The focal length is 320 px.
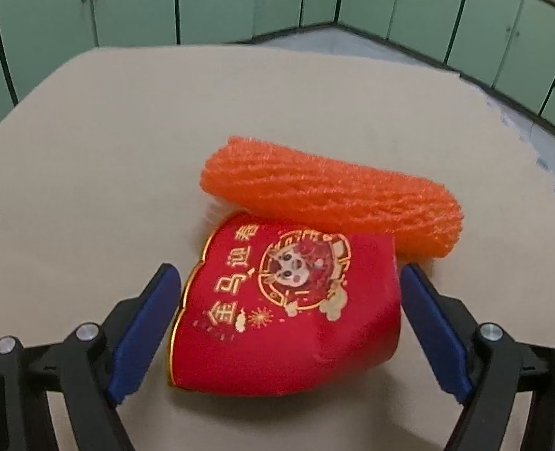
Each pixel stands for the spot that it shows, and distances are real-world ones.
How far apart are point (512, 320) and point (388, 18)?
2.304 meters

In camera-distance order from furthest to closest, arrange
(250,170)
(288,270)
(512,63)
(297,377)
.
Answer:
1. (512,63)
2. (250,170)
3. (288,270)
4. (297,377)

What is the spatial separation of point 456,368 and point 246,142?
0.447 ft

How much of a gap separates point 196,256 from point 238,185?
4.6 centimetres

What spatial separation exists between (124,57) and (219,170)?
0.305 metres

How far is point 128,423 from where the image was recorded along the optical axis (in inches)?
4.06

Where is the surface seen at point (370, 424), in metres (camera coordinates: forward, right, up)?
(0.110, 0.037, -0.084)

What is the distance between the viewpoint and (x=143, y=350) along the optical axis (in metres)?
0.084

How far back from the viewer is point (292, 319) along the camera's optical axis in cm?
10.4

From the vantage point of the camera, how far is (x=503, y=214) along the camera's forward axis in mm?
188

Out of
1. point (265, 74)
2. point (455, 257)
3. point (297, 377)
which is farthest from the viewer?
point (265, 74)

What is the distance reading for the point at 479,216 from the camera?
0.186m

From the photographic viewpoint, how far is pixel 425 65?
1754 millimetres

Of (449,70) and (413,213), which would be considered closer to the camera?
(413,213)

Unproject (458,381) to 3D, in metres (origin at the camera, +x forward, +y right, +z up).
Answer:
(0.064, 0.044, -0.041)

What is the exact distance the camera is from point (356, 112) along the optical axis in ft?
0.847

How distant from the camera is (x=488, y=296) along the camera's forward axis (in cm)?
14.8

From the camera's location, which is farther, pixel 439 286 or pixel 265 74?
pixel 265 74

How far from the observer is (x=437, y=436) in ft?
0.339

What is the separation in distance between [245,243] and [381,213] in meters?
0.062

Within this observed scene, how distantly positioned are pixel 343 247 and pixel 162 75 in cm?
27.3

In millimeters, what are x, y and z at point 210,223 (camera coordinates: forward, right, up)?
(173, -37, 1)

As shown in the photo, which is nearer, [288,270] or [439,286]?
[288,270]
